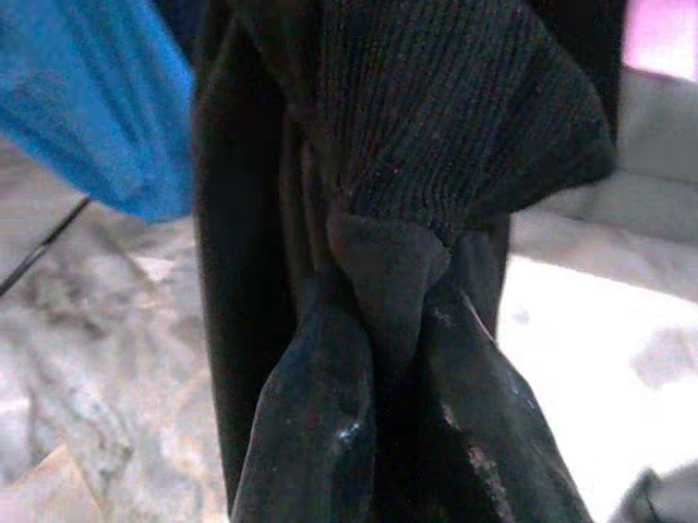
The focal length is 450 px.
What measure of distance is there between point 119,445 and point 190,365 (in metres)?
0.182

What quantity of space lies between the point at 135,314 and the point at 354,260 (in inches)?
39.72

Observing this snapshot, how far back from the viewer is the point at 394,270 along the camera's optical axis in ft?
0.206

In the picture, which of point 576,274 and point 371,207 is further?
point 576,274

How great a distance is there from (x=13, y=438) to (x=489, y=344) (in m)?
1.065

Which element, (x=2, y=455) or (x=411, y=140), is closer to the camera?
(x=411, y=140)

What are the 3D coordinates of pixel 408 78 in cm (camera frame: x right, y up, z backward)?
(0.8, 2.5, -6.1)

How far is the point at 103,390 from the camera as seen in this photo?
2.832 ft

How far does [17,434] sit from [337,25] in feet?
3.495

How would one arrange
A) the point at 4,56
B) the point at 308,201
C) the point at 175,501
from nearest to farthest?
the point at 308,201, the point at 4,56, the point at 175,501

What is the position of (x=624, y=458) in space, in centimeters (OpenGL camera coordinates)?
(46.3, -33.4, -73.4)

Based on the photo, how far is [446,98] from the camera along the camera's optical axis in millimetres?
61

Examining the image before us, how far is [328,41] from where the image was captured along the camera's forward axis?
0.207 feet

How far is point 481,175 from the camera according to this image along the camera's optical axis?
0.064 meters

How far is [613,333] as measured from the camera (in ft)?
2.735

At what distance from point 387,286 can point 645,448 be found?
89.8 cm

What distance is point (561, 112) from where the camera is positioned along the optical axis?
0.064 m

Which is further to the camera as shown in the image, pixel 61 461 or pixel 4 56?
pixel 61 461

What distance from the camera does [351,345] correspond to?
0.061m

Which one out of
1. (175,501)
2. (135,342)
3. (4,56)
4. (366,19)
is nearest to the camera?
(366,19)

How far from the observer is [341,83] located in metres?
0.064

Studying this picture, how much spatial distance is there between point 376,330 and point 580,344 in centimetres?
89.2

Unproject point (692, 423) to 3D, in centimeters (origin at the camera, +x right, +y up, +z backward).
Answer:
(59.5, -28.3, -75.7)
